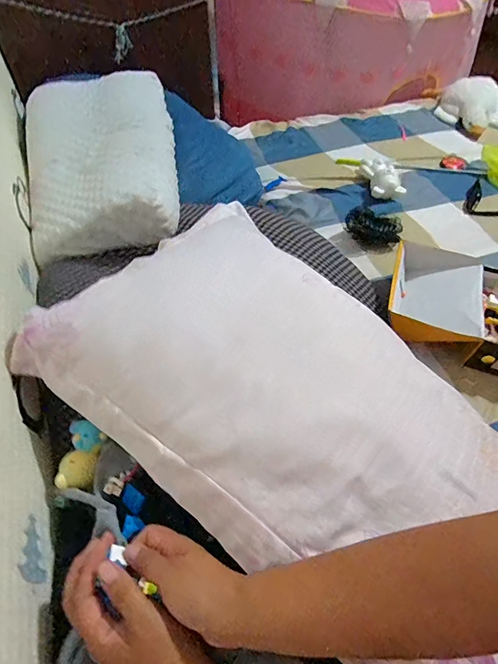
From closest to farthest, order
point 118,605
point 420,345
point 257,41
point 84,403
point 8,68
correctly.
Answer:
1. point 118,605
2. point 84,403
3. point 420,345
4. point 8,68
5. point 257,41

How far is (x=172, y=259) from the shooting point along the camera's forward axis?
525 mm

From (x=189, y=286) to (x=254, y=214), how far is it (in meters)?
0.335

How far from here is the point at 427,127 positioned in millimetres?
1194

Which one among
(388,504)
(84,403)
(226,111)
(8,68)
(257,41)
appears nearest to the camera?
(388,504)

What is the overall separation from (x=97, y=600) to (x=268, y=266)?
15.82 inches

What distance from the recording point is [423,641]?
260 mm

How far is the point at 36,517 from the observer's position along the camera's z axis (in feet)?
1.323

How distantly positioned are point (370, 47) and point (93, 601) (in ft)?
4.929

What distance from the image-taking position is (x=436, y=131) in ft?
3.865

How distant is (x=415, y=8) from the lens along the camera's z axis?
107.9 cm

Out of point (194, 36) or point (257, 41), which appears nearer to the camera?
point (194, 36)

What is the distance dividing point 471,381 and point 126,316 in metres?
0.580

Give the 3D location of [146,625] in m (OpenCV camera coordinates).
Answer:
(-0.085, 0.243, 0.316)

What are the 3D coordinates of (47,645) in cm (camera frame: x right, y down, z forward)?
(-18.4, 28.5, 34.7)

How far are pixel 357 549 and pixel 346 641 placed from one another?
6.0cm

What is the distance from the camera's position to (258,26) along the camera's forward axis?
1320 mm

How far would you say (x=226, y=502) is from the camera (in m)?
0.370

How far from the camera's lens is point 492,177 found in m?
1.017

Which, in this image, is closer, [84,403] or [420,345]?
[84,403]

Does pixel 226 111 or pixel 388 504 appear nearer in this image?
pixel 388 504

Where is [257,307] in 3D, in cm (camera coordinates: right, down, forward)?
(1.0, -2.9, 46.4)

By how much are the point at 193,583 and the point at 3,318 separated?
1.254ft
